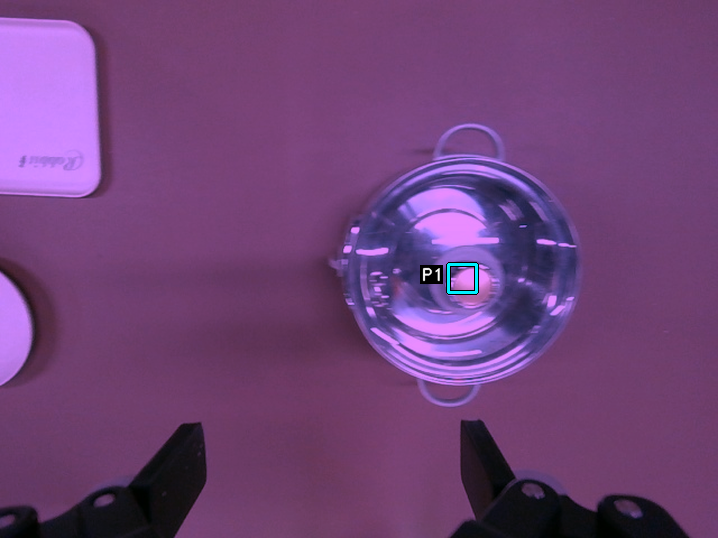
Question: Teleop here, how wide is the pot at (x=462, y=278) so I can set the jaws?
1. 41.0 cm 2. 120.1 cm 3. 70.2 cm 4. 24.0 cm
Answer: 4. 24.0 cm

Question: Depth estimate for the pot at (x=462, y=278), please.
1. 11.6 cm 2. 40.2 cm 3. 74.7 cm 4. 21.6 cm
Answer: 2. 40.2 cm

